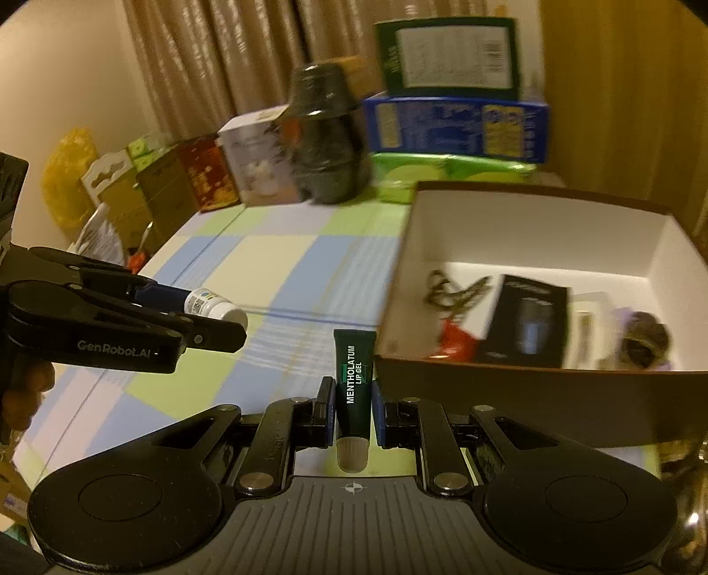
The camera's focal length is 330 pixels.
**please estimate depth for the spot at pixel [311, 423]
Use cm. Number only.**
9

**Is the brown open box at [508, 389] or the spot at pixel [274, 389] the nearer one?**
brown open box at [508, 389]

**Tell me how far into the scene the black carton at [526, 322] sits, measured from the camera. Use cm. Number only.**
27

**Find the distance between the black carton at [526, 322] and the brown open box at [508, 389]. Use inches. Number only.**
5

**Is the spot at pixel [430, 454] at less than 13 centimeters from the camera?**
yes

